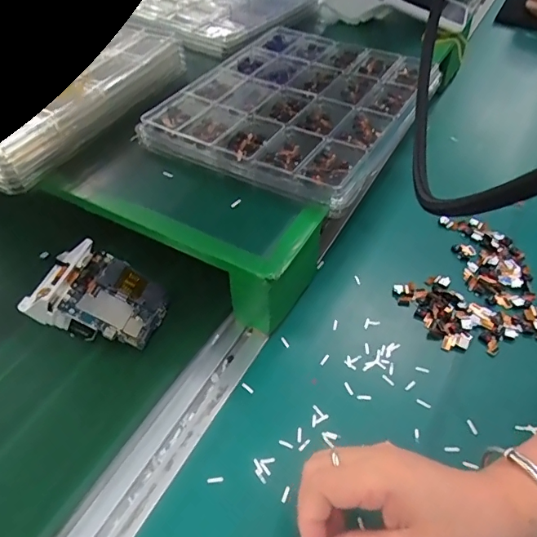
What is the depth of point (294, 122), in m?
0.510
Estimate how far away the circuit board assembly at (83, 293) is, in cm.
42.4
